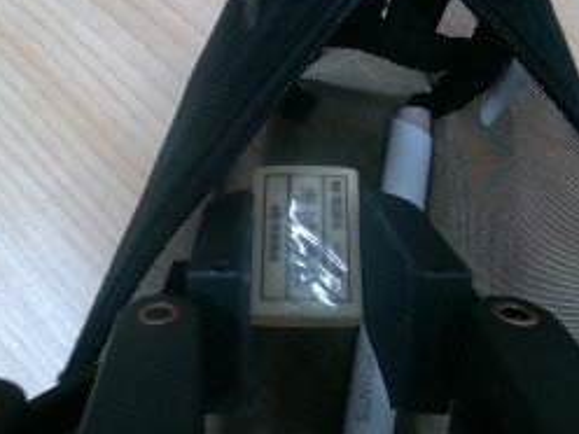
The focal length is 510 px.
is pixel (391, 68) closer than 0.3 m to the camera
Yes.
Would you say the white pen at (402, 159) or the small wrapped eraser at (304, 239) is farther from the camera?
white pen
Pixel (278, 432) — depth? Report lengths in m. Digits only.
0.138
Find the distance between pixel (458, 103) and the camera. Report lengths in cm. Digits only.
15.5
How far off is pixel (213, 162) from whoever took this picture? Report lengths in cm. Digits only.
8.5
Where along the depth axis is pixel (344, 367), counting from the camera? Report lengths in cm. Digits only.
14.3
